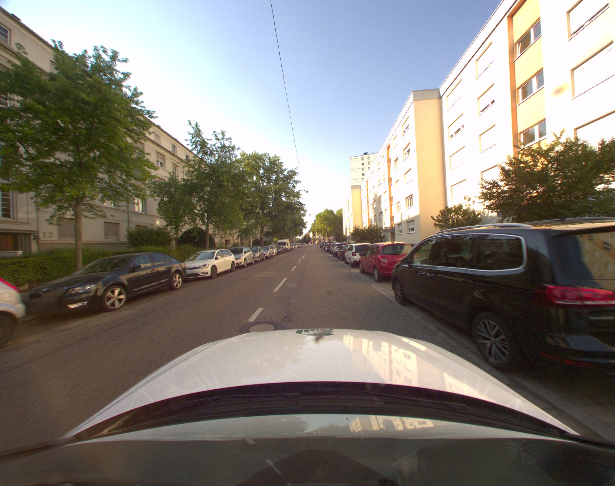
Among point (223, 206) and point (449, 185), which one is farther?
point (223, 206)

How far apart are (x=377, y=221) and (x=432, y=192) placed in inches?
765

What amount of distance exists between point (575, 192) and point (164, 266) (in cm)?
1433

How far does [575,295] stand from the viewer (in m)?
2.08

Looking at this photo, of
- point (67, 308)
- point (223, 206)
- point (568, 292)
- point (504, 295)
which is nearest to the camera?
point (568, 292)

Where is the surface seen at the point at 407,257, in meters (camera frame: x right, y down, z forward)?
(2.21, 0.37, 5.33)

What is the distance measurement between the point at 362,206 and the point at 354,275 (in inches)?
2012

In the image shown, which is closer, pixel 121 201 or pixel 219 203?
pixel 121 201

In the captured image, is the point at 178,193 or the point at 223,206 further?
the point at 223,206

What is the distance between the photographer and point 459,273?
333 cm

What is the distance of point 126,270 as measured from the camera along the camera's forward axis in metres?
6.54

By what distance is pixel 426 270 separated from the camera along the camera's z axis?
4.28 m

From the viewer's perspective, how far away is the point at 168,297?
777 centimetres

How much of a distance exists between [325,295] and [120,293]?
5487mm

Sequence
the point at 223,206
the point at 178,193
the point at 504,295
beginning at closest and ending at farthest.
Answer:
the point at 504,295 < the point at 178,193 < the point at 223,206

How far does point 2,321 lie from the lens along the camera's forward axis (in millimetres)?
3775

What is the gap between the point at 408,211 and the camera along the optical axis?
25.8m

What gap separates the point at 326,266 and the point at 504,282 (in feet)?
43.5

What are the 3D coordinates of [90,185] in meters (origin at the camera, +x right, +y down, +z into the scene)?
(-8.68, -2.18, 9.02)

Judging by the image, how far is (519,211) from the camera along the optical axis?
8.91 meters

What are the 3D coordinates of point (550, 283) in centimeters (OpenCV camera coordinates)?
(231, 40, 223)

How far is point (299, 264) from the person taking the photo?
18.4 metres

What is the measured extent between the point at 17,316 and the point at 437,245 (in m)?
7.36
